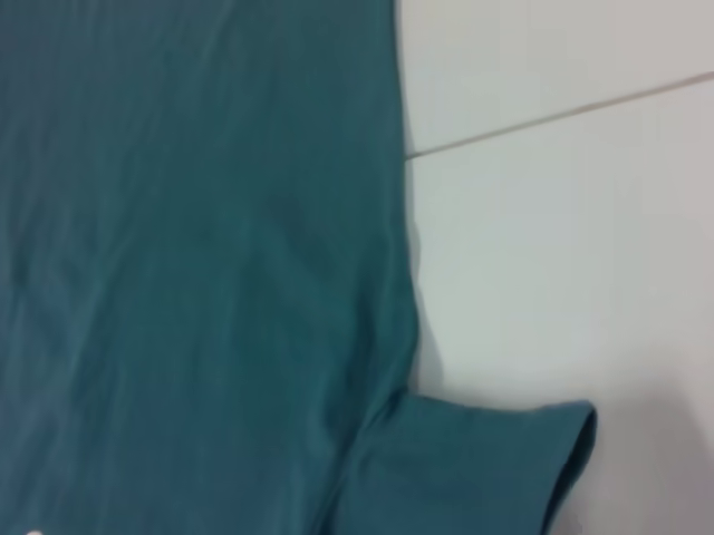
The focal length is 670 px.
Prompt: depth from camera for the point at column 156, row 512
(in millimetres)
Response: 298 mm

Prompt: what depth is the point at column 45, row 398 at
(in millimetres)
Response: 350 mm

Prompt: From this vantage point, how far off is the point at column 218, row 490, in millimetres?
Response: 292 mm

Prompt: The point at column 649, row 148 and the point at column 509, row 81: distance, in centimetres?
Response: 8.0 cm

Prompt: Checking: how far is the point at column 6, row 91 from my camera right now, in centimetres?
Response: 49.7 cm

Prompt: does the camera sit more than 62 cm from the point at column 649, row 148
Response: no

